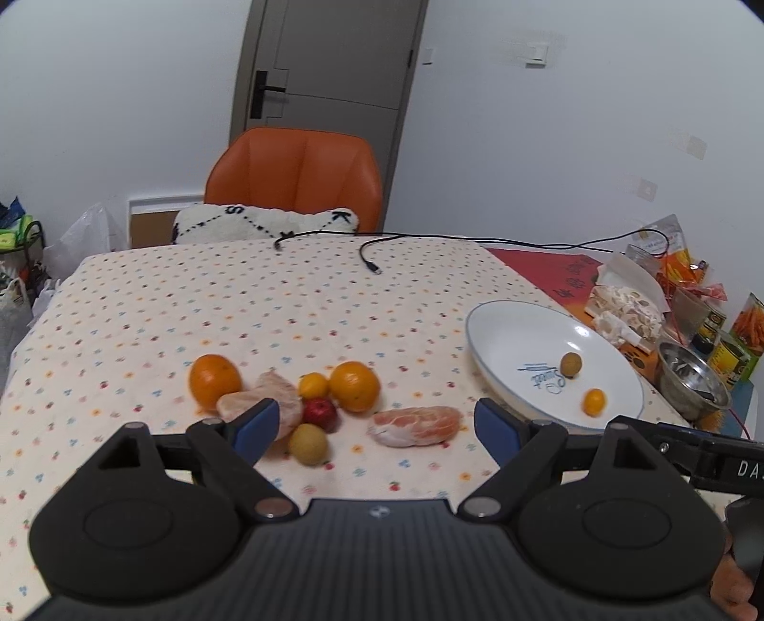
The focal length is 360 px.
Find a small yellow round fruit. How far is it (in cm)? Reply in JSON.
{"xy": [309, 445], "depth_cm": 21.0}
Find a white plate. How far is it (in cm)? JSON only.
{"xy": [518, 341], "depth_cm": 37.9}
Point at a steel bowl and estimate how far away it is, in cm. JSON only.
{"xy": [680, 391], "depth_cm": 30.5}
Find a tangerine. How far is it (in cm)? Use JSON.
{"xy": [213, 376], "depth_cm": 22.3}
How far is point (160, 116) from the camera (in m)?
1.164
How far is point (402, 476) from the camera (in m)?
0.223
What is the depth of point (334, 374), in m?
0.258
